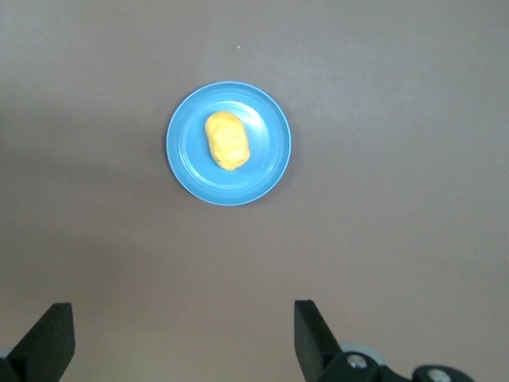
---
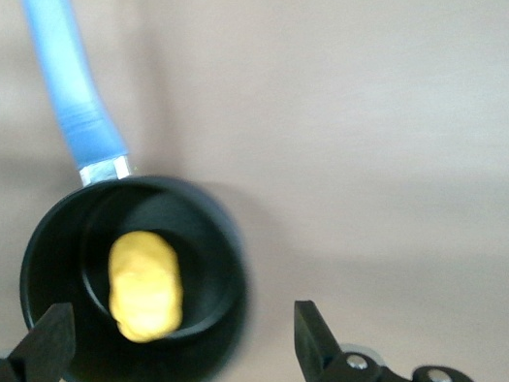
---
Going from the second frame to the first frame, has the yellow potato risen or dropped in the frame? risen
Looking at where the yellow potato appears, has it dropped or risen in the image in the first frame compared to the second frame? risen
